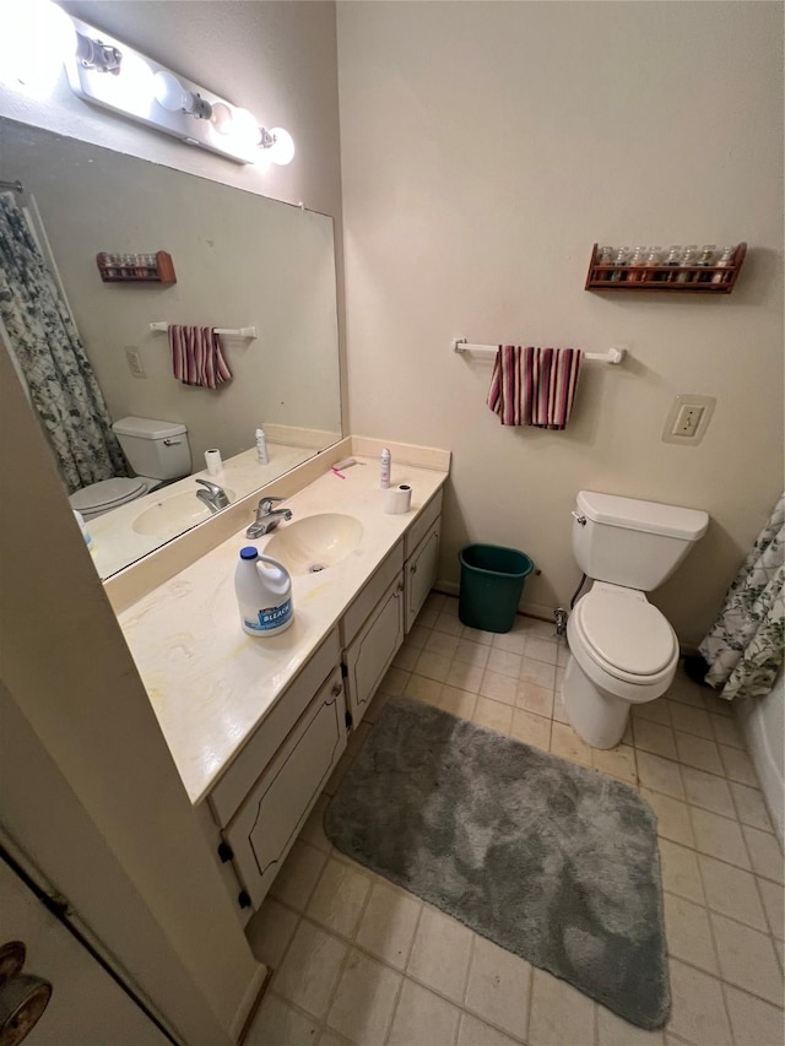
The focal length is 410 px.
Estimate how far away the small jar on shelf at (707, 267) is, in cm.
123.8
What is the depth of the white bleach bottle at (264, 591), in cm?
92.2
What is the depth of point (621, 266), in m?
1.31
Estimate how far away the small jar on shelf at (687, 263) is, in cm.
124.9
